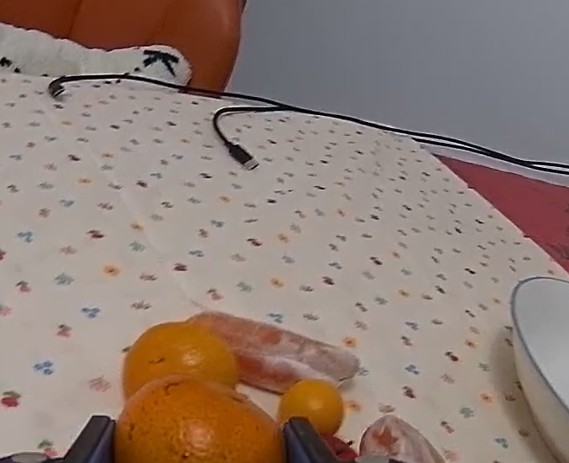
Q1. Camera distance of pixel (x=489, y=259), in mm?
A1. ~486 mm.

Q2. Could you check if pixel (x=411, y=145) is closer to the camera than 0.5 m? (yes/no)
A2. No.

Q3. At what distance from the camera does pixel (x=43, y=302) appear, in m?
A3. ~0.248 m.

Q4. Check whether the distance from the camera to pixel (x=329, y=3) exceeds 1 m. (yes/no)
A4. Yes.

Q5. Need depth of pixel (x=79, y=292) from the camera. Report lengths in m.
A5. ~0.264 m.

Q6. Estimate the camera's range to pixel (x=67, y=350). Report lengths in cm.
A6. ~23.0 cm.

